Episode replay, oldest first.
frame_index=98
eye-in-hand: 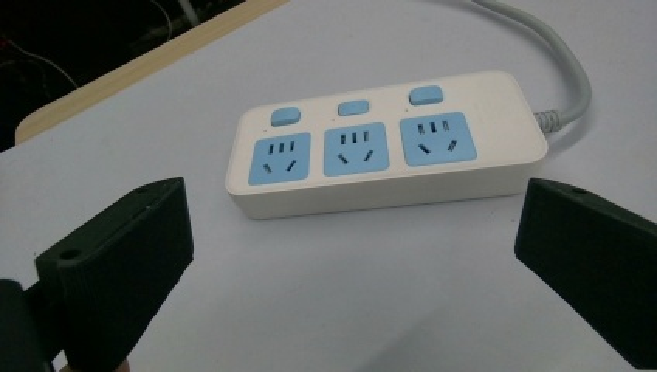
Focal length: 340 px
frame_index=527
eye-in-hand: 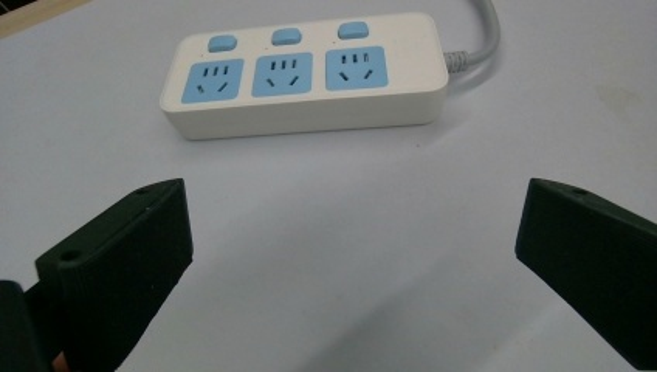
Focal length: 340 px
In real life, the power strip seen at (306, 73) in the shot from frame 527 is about 16 cm long.
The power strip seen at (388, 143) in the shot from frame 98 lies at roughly 18 cm from the camera.
